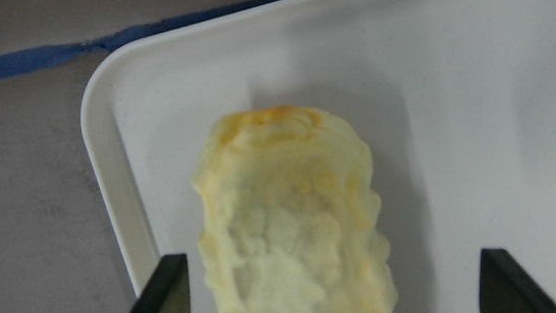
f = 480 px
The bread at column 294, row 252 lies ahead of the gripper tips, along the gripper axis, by 0.6 centimeters.
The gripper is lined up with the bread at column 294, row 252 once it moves 1.2 centimeters left and 0.0 centimeters up.
